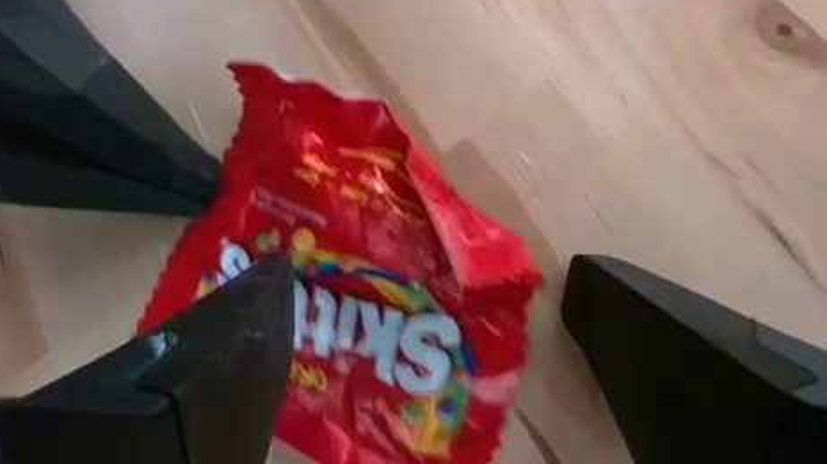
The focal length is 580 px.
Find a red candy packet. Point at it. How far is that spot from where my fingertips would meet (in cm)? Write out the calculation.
Where the fingertips would meet: pixel (452, 281), depth ~ 10.9 cm
Red candy packet: pixel (418, 274), depth ~ 9.8 cm
Forward = object depth - fingertip depth = 9.8 - 10.9 = -1.1 cm
Right of the fingertips ~ -0.7 cm
Down from the fingertips ~ -0.3 cm
Total distance = sqrt(forward**2 + right**2 + down**2) = sqrt((-1.1)**2 + (-0.7)**2 + (-0.3)**2) = 1.3 cm
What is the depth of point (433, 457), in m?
0.094
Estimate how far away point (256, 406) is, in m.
0.082
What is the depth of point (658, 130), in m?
0.104
